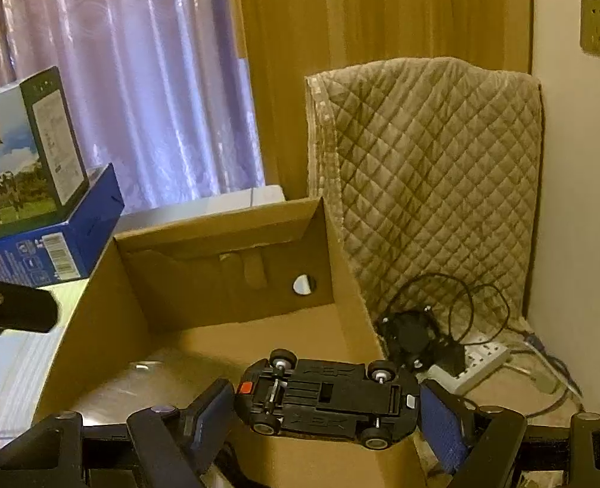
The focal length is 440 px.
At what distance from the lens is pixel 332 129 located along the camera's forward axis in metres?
0.664

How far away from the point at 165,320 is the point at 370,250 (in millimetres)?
396

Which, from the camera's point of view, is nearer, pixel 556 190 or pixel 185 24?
pixel 556 190

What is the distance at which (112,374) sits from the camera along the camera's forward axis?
0.347m

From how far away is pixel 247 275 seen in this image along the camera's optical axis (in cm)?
44.4

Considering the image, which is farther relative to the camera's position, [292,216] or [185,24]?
[185,24]

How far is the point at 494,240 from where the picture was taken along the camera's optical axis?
77.8 cm

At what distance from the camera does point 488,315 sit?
82.4 cm

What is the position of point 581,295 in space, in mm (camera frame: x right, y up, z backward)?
(489, -81, -665)

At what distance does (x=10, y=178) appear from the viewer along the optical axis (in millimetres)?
508

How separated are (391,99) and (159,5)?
103.3 centimetres

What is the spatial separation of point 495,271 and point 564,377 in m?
0.246

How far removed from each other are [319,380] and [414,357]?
26.70 inches

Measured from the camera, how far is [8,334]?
1.665 ft

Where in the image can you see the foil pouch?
[136, 382]

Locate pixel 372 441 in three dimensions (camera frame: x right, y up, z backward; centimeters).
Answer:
(2.2, -6.1, -12.7)

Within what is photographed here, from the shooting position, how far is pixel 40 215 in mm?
542

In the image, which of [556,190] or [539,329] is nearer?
[556,190]

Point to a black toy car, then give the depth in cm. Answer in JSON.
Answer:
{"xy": [327, 397], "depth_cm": 13.7}
